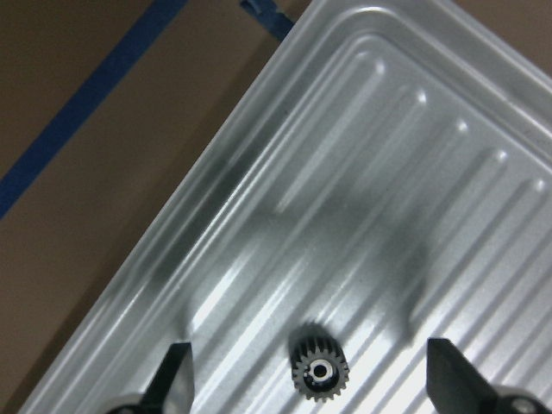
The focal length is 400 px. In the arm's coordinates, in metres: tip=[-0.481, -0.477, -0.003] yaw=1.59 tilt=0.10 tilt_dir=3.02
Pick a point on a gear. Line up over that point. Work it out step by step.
Gear: pixel (319, 362)
Going straight down, the gripper lands at: (307, 351)
Offset right in the image ~ 0.004 m
Offset up in the image ~ -0.001 m
Image right, in the arm's axes = (cos(yaw), sin(yaw)) = (cos(1.59), sin(1.59)) = (-0.019, 1.000)
Image up, in the arm's axes = (-sin(yaw), cos(yaw)) = (-1.000, -0.019)
Move = offset right * image right + offset up * image up = 0.004 * (-0.019, 1.000) + (-0.001) * (-1.000, -0.019) = (0.001, 0.004) m
New position = tip + move = (-0.481, -0.477) + (0.001, 0.004) = (-0.480, -0.473) m
Distance to move = sqrt(0.001**2 + 0.004**2) = 0.004 m
Lined up to begin with (within 0.02 m)? 0.004 < 0.02, so yes
